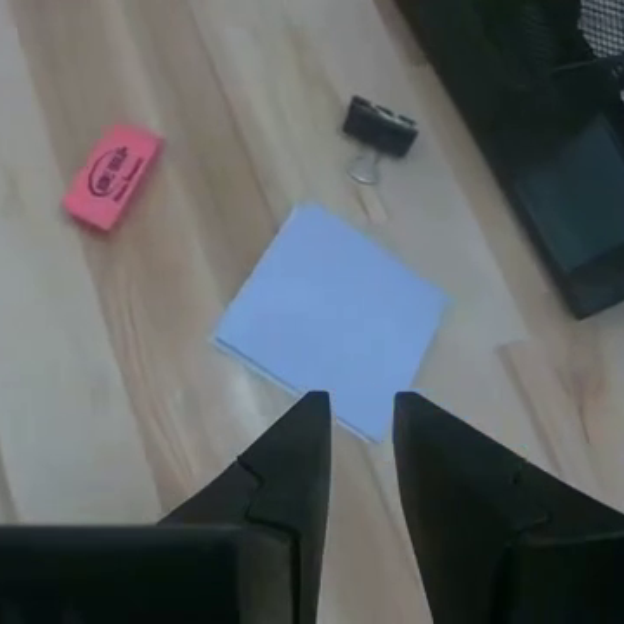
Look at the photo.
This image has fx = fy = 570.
### Please work out how wide the pink rectangular eraser at (122, 158) is. [inches] Just the number.
0.8

### Work out whether the black binder clip at (375, 127) or the pink rectangular eraser at (122, 158) is the more distant one.
black binder clip

### Kindly provide the distance between the black binder clip at (375, 127) and the pink rectangular eraser at (122, 158). [inches] Just the number.
4.4

